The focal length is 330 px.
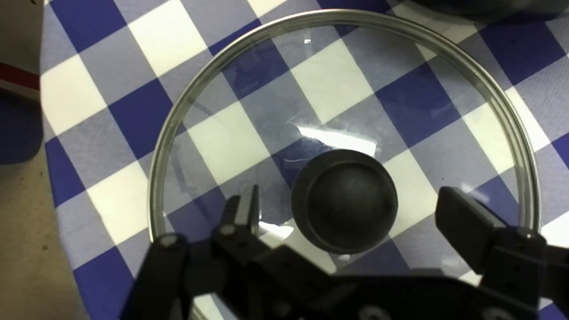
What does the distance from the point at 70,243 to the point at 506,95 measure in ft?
0.997

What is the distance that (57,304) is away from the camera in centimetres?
92.9

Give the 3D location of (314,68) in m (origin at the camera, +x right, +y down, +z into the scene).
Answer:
(0.021, -0.061, 0.218)

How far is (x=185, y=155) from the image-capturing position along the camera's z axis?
0.220 meters

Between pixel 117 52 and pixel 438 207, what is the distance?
0.224 metres

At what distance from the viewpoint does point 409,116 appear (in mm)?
215

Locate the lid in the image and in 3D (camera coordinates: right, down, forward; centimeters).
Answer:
(345, 178), at (3.1, 0.9, 16.5)

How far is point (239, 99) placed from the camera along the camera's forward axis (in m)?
0.220

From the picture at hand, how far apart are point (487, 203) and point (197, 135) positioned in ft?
0.640

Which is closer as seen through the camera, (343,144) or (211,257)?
(211,257)

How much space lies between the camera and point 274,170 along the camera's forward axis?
0.217 metres

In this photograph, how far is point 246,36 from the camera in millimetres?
218

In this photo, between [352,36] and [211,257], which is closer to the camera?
[211,257]

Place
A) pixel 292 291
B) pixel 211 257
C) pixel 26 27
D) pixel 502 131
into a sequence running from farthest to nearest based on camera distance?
pixel 26 27, pixel 502 131, pixel 211 257, pixel 292 291

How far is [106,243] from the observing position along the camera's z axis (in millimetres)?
220

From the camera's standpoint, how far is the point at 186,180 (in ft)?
0.719

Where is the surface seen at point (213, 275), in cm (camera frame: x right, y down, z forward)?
(-2.4, 4.0, 11.2)

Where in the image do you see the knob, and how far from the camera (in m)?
[345, 202], 0.164 m

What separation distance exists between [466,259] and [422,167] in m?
0.086
